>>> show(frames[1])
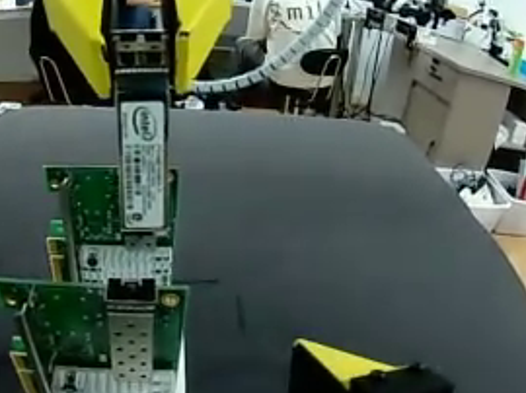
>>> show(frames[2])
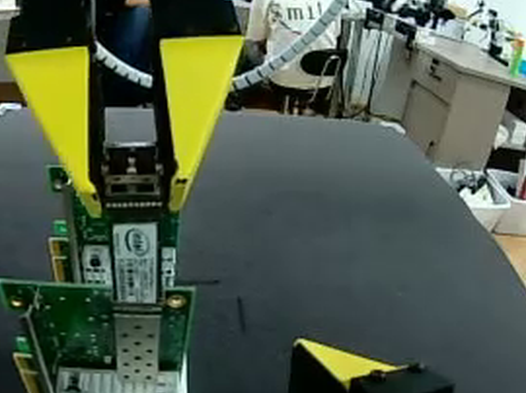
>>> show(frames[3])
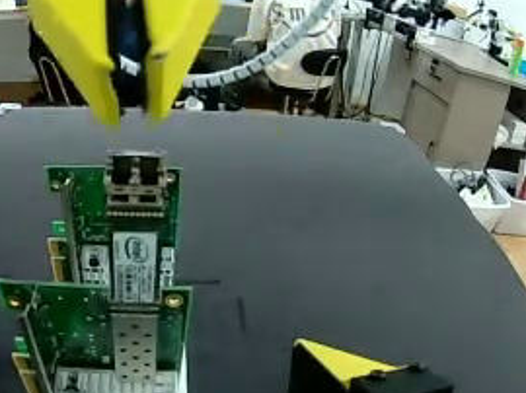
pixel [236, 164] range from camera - 51.6 cm
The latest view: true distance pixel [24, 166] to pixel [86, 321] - 39.3 cm
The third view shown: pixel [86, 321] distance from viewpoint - 12.6 cm
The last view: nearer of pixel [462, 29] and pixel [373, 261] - pixel [373, 261]
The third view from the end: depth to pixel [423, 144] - 200.8 cm
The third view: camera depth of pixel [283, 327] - 31.1 cm
